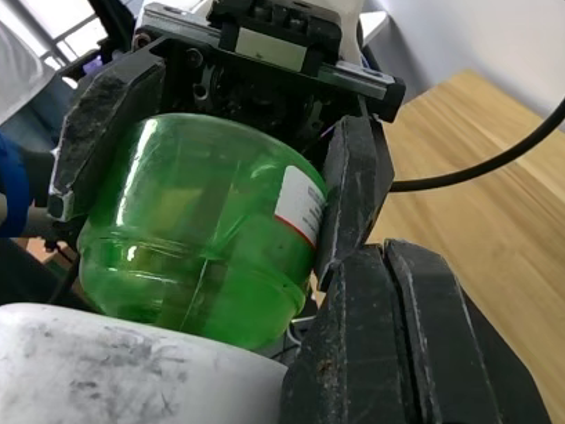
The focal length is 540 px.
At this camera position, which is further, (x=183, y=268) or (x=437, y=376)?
(x=183, y=268)

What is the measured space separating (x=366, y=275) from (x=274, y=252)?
0.038 meters

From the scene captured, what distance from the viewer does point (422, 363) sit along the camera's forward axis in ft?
0.201

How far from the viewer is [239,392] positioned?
7.4 cm

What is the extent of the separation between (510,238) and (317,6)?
34.3 cm

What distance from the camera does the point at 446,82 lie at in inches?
26.64

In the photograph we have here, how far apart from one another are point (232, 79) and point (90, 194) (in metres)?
0.063

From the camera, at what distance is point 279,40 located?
0.515 ft

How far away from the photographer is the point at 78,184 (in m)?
0.116

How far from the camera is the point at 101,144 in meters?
0.123

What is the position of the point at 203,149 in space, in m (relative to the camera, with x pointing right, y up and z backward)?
(-0.016, 0.013, -0.116)

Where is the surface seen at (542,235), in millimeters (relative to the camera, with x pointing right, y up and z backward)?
(215, -20, -425)

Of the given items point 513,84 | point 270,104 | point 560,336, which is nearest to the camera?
point 270,104

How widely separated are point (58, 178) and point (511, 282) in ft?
1.246

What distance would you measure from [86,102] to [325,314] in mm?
83

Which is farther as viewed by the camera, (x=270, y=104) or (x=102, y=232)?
(x=270, y=104)

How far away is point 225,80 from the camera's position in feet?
0.542

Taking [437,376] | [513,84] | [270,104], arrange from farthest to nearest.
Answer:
[513,84] > [270,104] > [437,376]

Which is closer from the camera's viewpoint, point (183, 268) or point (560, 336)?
point (183, 268)

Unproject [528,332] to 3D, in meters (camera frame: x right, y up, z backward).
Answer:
(0.180, -0.088, -0.376)

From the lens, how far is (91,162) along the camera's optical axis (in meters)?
0.120

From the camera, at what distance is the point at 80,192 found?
0.117m

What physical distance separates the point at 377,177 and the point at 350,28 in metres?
0.065
